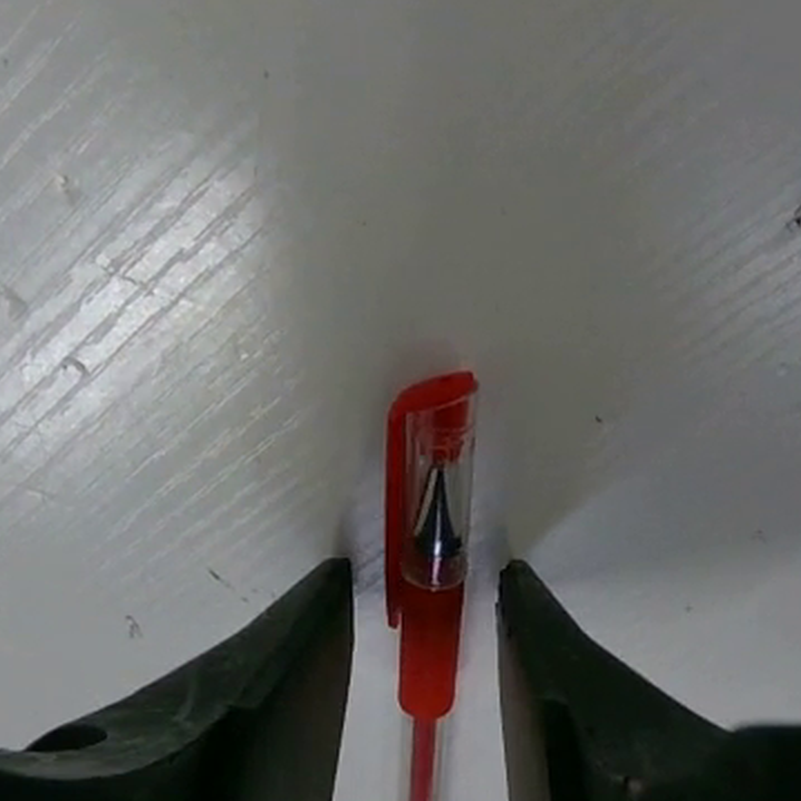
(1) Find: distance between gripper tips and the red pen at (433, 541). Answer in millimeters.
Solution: ~13 millimetres
